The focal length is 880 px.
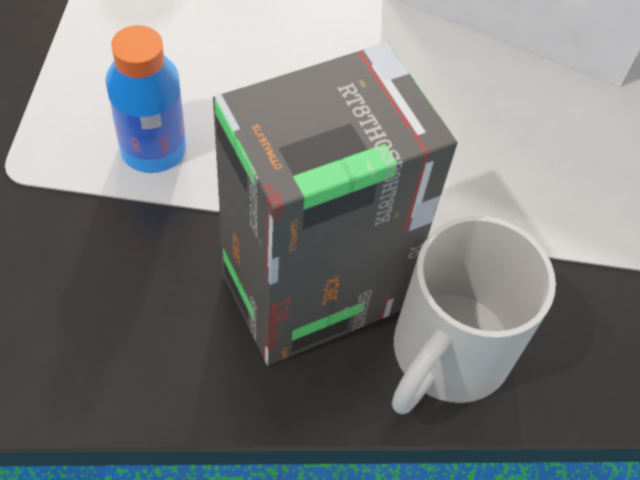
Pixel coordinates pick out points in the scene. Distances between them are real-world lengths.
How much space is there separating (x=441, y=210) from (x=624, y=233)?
12.3 cm

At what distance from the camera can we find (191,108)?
61.6 cm

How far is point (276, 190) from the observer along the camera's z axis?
0.380 m

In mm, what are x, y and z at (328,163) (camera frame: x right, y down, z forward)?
(4, -34, 389)

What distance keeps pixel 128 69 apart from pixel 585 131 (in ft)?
1.064

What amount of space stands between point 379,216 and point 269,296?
0.229ft

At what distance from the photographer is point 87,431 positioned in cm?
49.1

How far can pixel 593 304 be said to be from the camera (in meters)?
0.555

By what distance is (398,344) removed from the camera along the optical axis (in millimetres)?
517

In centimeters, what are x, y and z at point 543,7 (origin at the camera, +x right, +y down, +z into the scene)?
(16.0, -16.7, 62.9)

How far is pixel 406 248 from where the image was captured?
470 millimetres

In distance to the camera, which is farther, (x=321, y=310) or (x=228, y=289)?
(x=228, y=289)

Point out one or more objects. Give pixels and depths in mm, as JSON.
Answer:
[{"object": "mug", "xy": [477, 294], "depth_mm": 540}]

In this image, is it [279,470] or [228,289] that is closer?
[228,289]

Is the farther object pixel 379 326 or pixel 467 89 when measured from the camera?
pixel 467 89

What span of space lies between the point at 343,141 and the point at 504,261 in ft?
0.495

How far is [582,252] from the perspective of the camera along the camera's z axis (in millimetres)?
573

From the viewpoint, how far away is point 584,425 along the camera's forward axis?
0.512m
